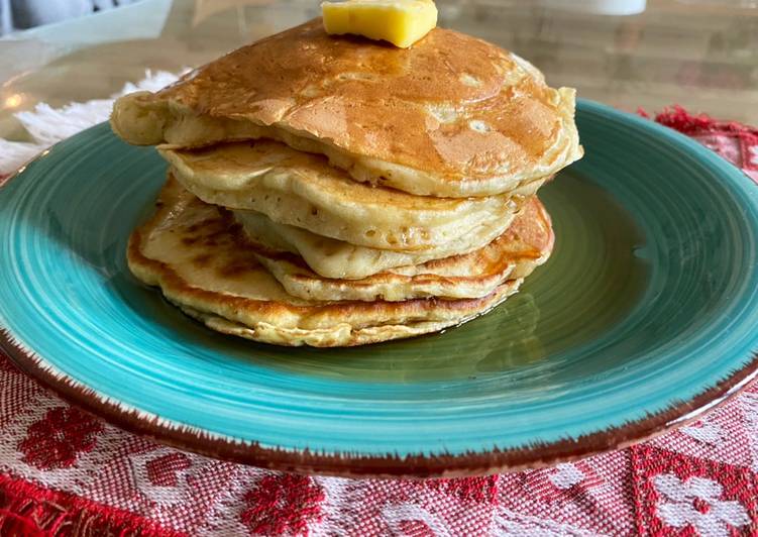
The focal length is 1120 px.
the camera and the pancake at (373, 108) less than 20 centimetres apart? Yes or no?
no

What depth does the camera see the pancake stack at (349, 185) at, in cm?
31.3

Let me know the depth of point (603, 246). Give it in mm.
386

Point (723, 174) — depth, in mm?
380

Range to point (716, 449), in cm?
31.0

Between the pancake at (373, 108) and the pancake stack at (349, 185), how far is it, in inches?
1.1

